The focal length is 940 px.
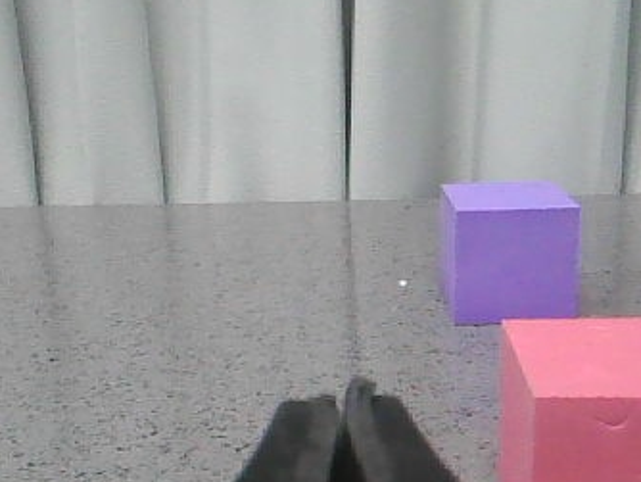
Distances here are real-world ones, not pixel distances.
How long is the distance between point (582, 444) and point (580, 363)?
0.093ft

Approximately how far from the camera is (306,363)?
43.6 cm

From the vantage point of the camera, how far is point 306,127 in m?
0.718

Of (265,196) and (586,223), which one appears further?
(265,196)

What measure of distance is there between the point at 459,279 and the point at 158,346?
0.501ft

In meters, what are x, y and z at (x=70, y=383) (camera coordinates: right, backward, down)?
(-0.113, -0.428, 0.064)

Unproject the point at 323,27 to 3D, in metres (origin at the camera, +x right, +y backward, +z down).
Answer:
(0.002, -0.694, -0.157)

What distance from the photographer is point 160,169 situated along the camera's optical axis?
732 millimetres

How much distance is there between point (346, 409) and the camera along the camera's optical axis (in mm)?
119

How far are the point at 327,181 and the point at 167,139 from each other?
12.7 cm

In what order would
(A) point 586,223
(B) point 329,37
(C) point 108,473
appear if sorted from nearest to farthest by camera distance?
(C) point 108,473 < (A) point 586,223 < (B) point 329,37

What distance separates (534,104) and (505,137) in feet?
0.107

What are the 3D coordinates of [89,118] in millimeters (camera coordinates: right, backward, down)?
(-173, -711, -92)

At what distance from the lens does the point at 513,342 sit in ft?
0.990

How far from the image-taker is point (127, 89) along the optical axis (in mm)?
707

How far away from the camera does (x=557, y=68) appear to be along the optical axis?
0.698 meters

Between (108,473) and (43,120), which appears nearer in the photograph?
(108,473)

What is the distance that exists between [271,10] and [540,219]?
32.0 cm

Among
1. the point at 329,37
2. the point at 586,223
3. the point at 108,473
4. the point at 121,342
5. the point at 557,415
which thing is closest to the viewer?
the point at 557,415

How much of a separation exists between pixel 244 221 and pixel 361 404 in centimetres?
57.6

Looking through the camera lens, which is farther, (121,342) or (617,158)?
(617,158)

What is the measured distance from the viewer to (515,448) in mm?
295

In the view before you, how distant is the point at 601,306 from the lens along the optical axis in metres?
0.497
